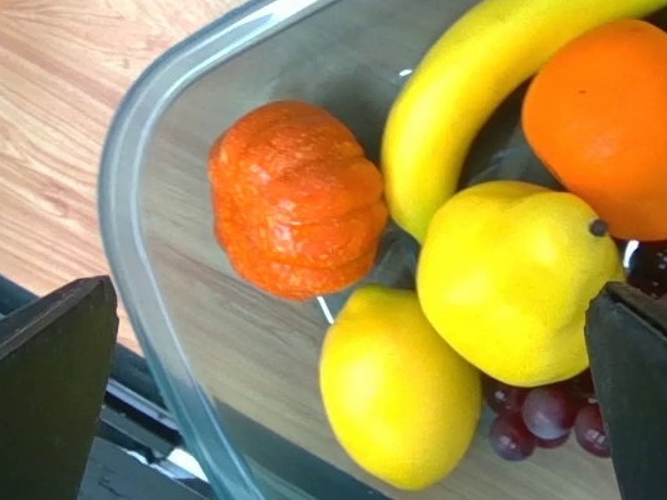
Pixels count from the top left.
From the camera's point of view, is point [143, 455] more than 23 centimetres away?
yes
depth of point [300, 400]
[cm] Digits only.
41.4
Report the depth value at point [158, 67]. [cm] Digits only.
29.6
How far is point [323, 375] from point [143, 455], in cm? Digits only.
16.4
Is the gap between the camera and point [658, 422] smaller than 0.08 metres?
no
